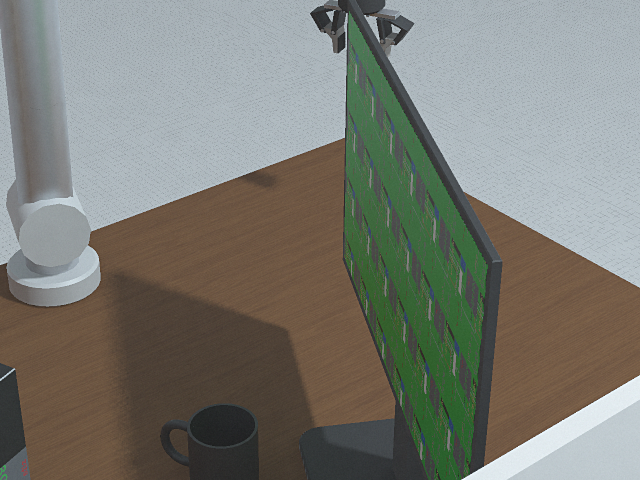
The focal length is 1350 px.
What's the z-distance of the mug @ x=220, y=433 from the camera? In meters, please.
1.42 m
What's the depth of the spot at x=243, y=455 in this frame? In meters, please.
1.36 m
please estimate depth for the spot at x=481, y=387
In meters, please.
1.02 m
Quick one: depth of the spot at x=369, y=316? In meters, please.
1.43 m
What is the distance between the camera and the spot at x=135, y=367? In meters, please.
1.59 m
